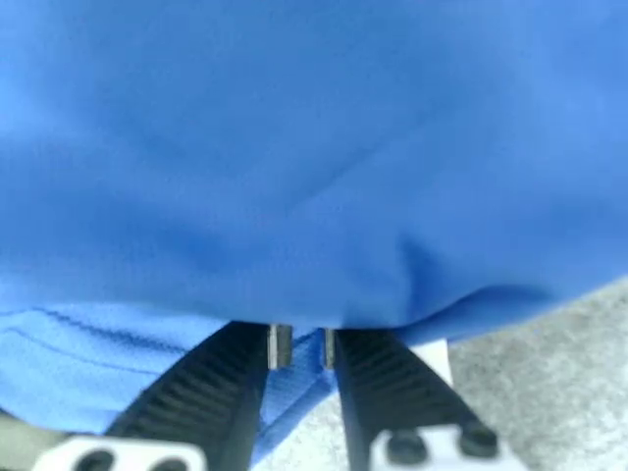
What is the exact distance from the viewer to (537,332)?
0.126 meters

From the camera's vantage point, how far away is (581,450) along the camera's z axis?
0.156 m

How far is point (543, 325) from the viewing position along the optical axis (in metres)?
0.125

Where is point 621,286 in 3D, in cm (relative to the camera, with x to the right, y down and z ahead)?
(8.2, 1.3, 11.8)

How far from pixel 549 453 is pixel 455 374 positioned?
57 mm

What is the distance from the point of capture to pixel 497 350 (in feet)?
0.426

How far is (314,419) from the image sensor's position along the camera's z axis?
0.144 meters

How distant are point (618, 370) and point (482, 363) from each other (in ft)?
0.143

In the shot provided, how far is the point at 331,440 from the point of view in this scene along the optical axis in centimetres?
14.9

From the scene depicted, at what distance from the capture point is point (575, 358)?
132mm

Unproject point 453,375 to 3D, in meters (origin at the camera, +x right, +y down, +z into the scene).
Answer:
(0.042, 0.042, 0.134)

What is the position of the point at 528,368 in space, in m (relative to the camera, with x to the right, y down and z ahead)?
(0.065, 0.040, 0.134)

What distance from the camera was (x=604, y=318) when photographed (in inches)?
4.88

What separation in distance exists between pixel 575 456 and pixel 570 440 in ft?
0.038

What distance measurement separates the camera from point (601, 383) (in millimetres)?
138
